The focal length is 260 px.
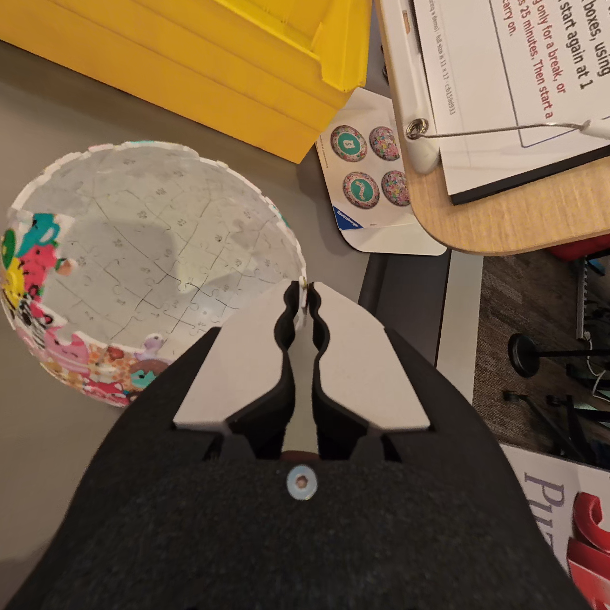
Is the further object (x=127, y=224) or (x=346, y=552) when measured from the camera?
(x=127, y=224)

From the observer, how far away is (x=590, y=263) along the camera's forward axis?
2022 millimetres

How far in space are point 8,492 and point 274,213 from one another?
21.5 centimetres

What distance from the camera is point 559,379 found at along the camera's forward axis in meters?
1.576

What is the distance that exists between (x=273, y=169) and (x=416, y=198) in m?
0.157

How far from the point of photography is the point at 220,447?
0.195 ft

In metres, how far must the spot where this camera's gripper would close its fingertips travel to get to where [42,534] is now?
0.205

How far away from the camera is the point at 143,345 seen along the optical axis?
8.5 centimetres

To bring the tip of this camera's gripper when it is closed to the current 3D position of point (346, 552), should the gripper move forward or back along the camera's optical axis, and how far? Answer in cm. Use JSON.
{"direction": "back", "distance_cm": 10.2}

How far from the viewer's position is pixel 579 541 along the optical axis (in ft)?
0.355

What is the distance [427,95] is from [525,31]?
4.8cm

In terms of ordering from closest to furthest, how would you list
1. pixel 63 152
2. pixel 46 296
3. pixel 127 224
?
pixel 46 296
pixel 127 224
pixel 63 152

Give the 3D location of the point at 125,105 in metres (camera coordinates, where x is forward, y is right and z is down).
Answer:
(0.213, -0.149, -0.166)

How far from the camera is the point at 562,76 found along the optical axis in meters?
0.123

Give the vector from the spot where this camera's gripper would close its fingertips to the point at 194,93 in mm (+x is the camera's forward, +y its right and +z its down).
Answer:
(62, -88, -159)

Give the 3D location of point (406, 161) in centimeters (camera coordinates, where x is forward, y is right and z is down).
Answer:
(16.8, 6.7, -9.4)

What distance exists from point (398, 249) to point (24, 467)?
351 mm

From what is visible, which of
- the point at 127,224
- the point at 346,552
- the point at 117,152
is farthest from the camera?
the point at 127,224

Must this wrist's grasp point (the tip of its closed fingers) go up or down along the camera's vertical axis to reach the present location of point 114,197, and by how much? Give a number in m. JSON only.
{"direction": "up", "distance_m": 0.043}

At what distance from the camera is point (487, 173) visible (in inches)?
5.38

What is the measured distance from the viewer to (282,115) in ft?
0.704

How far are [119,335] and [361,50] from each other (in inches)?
10.11

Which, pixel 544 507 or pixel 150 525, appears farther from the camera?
pixel 544 507

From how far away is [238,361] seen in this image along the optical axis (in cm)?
8.0

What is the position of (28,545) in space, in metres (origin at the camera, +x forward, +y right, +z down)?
(0.142, -0.154, 0.134)

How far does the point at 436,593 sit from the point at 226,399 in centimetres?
5.3
